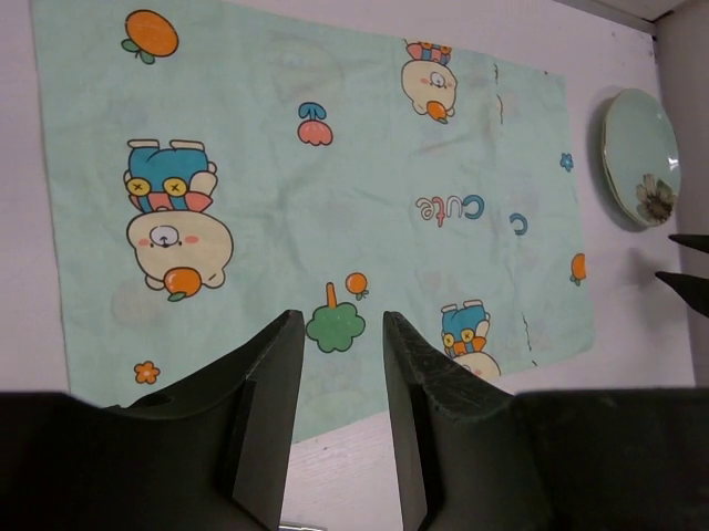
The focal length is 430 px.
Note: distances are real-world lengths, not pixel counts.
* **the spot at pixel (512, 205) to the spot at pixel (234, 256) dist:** 0.32 m
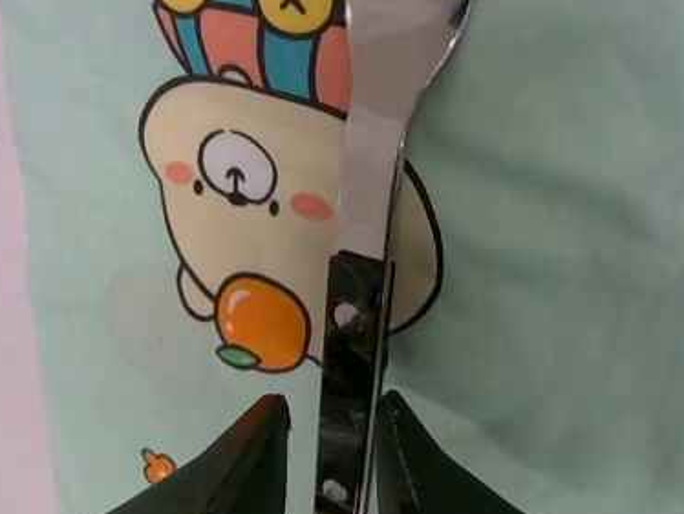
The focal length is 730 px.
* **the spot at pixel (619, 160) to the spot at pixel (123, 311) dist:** 0.13 m
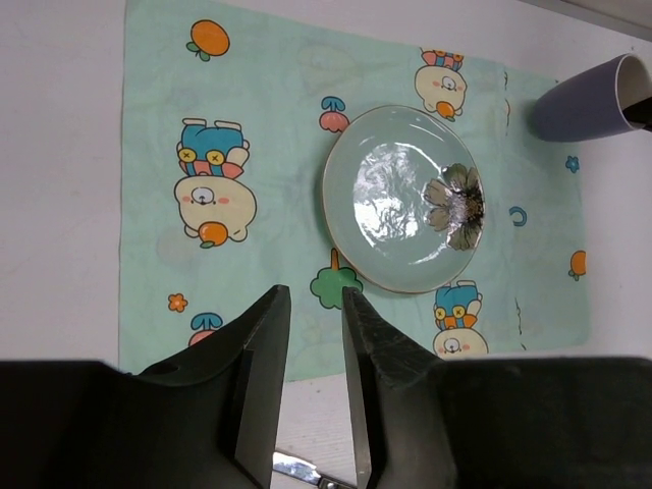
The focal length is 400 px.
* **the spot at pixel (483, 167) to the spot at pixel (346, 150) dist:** 0.18 m
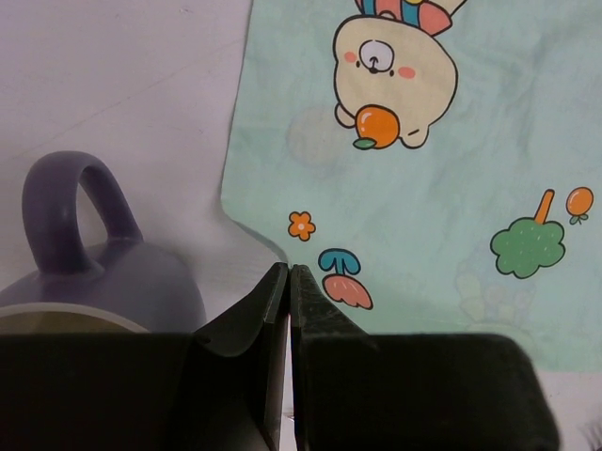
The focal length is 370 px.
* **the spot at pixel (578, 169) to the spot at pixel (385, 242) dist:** 0.13 m
